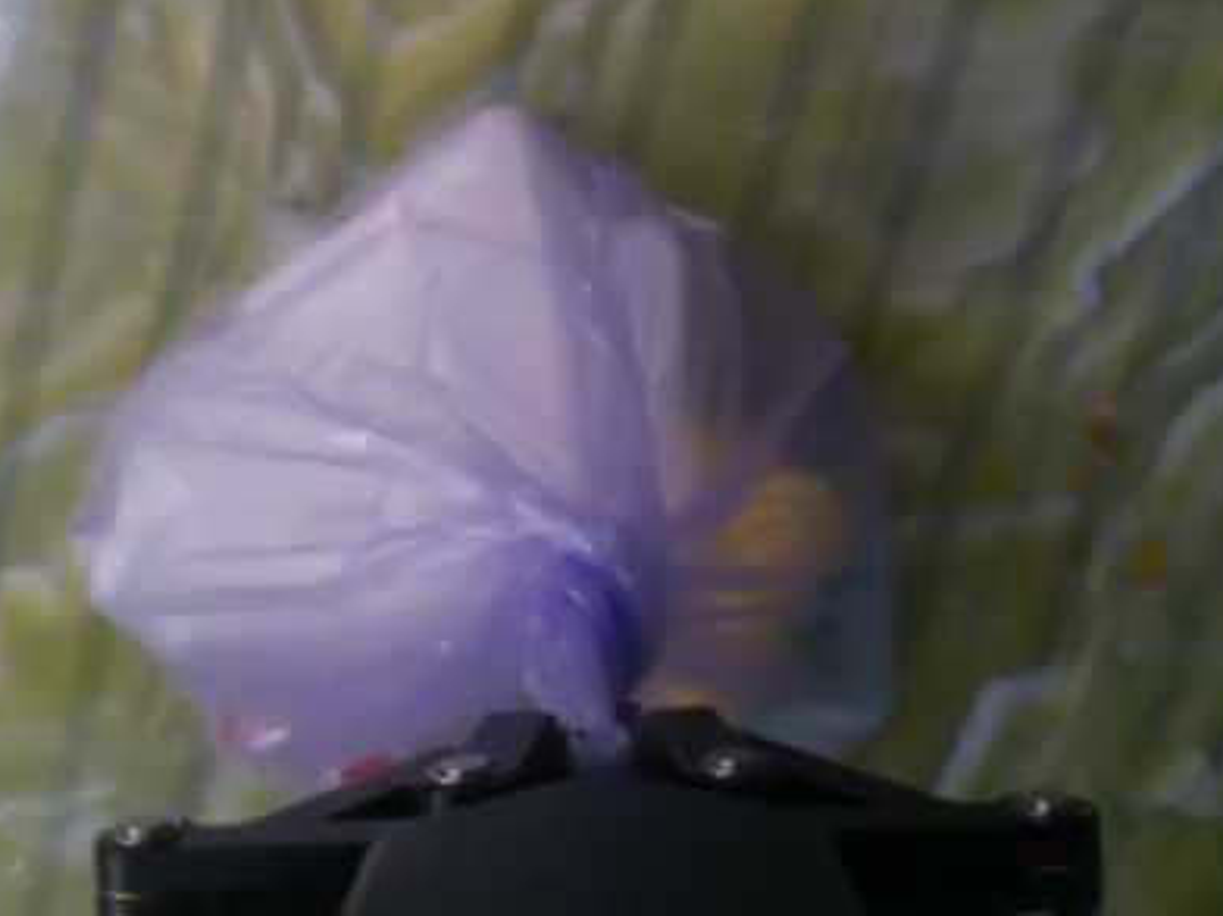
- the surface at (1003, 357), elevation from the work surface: 0.0 cm
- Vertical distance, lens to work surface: 41.4 cm
